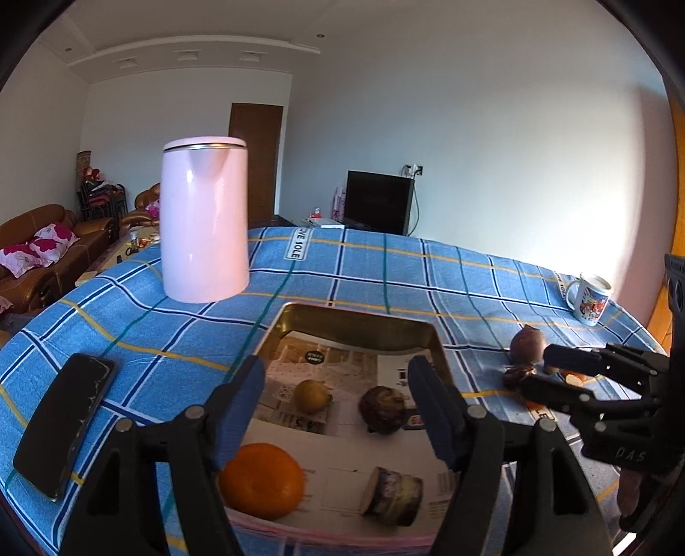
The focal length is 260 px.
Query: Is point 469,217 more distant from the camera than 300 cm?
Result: nope
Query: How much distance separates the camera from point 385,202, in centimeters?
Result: That's 176.4 cm.
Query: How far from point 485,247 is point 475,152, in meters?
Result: Approximately 0.582 m.
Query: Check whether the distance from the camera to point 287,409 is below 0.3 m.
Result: yep
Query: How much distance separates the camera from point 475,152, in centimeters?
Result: Its depth is about 123.1 cm.
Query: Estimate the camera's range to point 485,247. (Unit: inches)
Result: Approximately 52.3 in.
